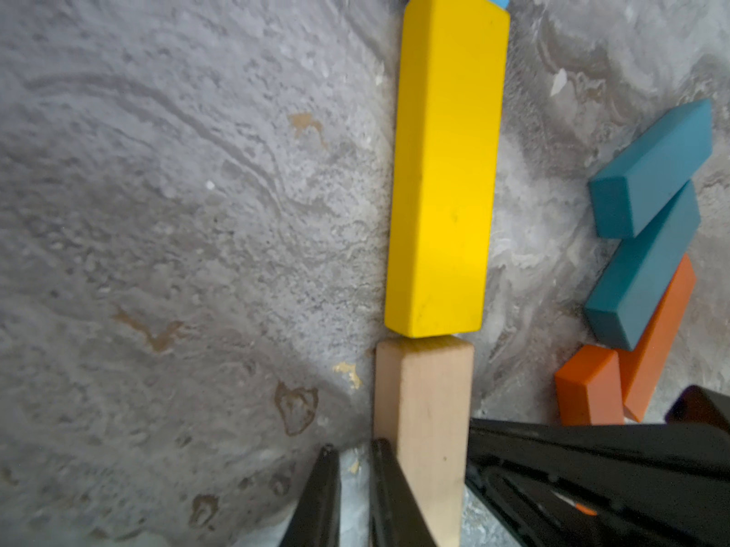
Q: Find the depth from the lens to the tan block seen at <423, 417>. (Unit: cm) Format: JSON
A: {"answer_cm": 8.9}
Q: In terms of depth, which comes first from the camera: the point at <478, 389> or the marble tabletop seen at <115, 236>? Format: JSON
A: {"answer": "marble tabletop seen at <115, 236>"}
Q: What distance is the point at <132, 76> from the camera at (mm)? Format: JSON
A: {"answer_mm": 63}
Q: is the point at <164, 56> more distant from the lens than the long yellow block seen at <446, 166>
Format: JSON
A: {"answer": false}
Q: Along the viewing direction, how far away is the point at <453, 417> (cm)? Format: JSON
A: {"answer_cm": 9.5}
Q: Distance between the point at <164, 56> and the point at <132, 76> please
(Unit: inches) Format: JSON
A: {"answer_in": 0.3}
